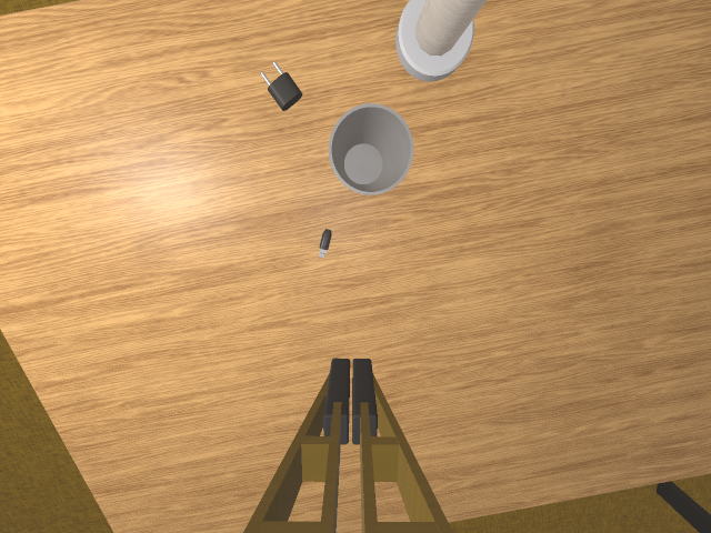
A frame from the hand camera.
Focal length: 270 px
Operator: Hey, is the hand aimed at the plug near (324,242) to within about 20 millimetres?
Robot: No
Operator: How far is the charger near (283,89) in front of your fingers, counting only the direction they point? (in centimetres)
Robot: Something like 26.4 centimetres.
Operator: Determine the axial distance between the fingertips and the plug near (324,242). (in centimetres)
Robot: Something like 27.6 centimetres.
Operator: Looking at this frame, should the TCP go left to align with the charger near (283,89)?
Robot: Yes
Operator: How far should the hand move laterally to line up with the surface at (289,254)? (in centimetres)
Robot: It's 9.2 centimetres left.
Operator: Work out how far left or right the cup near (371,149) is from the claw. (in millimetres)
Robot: Around 25 millimetres right.
